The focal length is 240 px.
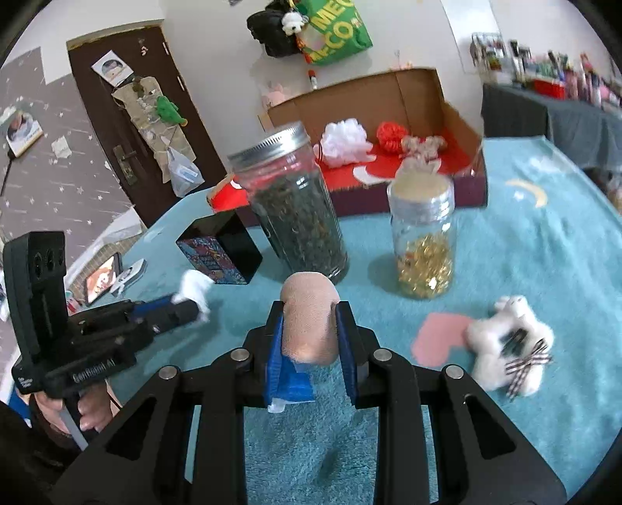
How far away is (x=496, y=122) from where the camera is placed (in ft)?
2.419

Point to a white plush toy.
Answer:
[509, 345]

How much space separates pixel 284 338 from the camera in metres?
0.106

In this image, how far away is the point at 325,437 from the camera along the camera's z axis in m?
0.105

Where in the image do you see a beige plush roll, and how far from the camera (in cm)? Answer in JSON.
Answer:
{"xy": [308, 315], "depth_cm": 10.6}

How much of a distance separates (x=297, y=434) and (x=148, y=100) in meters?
1.764

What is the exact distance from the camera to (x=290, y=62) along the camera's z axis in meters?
1.071

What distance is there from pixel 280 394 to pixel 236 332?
0.089 metres

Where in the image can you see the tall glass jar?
(295, 205)

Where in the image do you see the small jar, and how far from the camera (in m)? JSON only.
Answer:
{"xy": [423, 237], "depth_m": 0.127}

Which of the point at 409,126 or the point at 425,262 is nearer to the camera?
the point at 425,262

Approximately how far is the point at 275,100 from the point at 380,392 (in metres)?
1.457

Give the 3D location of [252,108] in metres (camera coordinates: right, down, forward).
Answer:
(-0.372, -0.916, 1.351)

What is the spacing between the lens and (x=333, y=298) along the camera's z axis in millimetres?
119

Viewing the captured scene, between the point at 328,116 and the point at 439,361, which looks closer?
the point at 439,361

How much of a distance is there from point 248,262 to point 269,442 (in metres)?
0.174

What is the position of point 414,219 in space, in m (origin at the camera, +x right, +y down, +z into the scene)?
(0.058, -0.016, 0.122)

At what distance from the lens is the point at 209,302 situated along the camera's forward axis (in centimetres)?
23.9

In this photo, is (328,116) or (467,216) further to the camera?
(328,116)

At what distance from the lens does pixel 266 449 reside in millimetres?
106

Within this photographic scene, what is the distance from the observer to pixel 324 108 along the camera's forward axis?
0.423m
